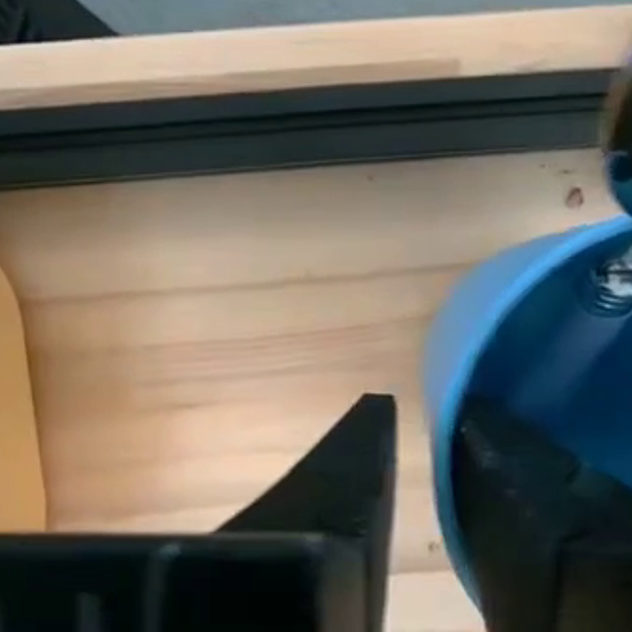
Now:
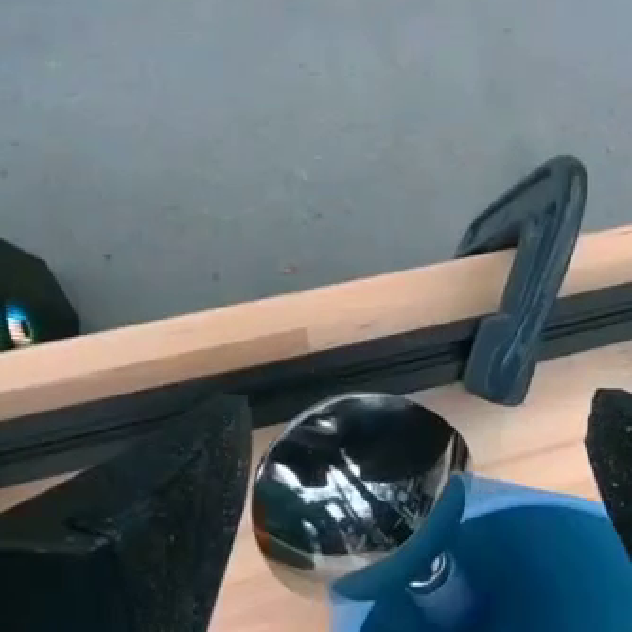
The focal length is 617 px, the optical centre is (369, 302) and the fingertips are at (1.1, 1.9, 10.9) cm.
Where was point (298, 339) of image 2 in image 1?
[447, 68]
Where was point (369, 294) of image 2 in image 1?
[536, 30]
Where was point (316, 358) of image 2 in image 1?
[469, 88]
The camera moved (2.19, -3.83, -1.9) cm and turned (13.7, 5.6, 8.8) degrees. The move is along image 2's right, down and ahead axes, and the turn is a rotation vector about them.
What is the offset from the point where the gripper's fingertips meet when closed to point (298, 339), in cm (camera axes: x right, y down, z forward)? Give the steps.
In image 1: (447, 68)
Lens distortion: small
With the camera's turn undone = (447, 68) rotated by (-13.7, -5.6, -8.8) degrees = (360, 222)
Disparity in y = 222 - 339 = -117 px
Pixels from centre = 222 - 302 = -80 px
Depth = (focal length · move down - pixels from centre · move ahead) / disparity = (617 · (-3.83) - (-80) · (-1.9)) / (-117) = (-2363.11 - 152) / (-117) = -2515.11 / (-117) = 21.5 cm
Right of the camera = (x - centre x) · depth / focal length = (298 - 369) · 21.5 / 617 = -2.5 cm
Down from the camera = (y - centre y) · depth / focal length = (339 - 302) · 21.5 / 617 = 1.3 cm
From the fingertips = (right, down, depth) - fingertips = (-2.5, 1.3, 21.5) - (1.1, 1.9, 10.9) = (-3.6, -0.6, 10.6) cm
Between the fingers? no
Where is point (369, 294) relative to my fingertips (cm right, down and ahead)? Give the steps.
In image 1: (536, 30)
Lens distortion: small
With the camera's turn undone = (536, 30) rotated by (-13.7, -5.6, -8.8) degrees = (434, 180)
Disparity in y = 180 - 294 = -114 px
Pixels from centre = 180 - 302 = -122 px
Depth = (focal length · move down - pixels from centre · move ahead) / disparity = (617 · (-3.83) - (-122) · (-1.9)) / (-114) = (-2363.11 - 231.8) / (-114) = -2594.91 / (-114) = 22.8 cm
Right of the camera = (x - centre x) · depth / focal length = (369 - 369) · 22.8 / 617 = 0.0 cm
Down from the camera = (y - centre y) · depth / focal length = (294 - 302) · 22.8 / 617 = -0.3 cm
From the fingertips = (right, down, depth) - fingertips = (0.0, -0.3, 22.8) - (1.1, 1.9, 10.9) = (-1.1, -2.2, 11.9) cm
Between the fingers? no
